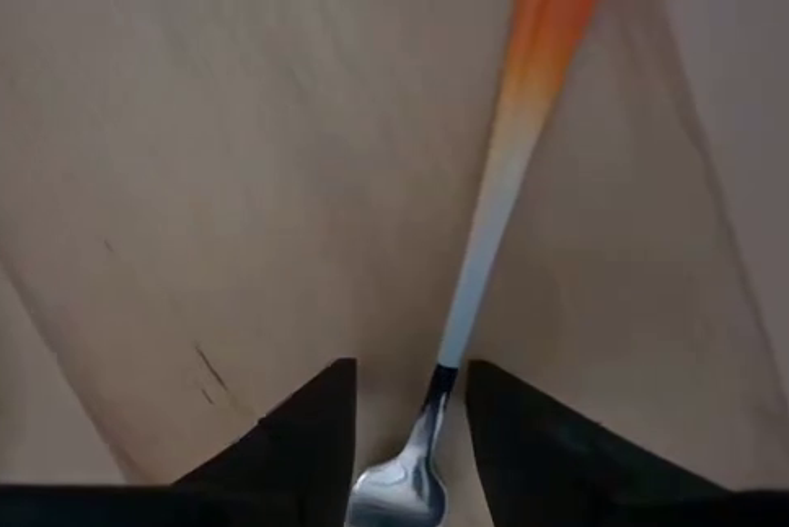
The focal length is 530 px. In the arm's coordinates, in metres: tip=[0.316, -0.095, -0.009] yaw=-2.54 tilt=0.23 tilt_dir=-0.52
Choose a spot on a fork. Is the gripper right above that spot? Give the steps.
Fork: pixel (396, 498)
Where the gripper would land: (423, 384)
Error right in the picture ≈ -0.005 m
Error up in the picture ≈ -0.027 m
Picture right, in the arm's axes = (cos(yaw), sin(yaw)) = (cos(-2.54), sin(-2.54)) = (-0.824, -0.566)
Picture up, in the arm's axes = (-sin(yaw), cos(yaw)) = (0.566, -0.824)
Move = error right × picture right + error up × picture up = -0.005 × (-0.824, -0.566) + (-0.027) × (0.566, -0.824) = (-0.011, 0.025) m
Goal = tip + move = (0.316, -0.095) + (-0.011, 0.025) = (0.305, -0.070) m
Length of the move = √((-0.011)² + 0.025²) = 0.027 m
Lined up (within 0.02 m)? 0.027 ≥ 0.02, so no
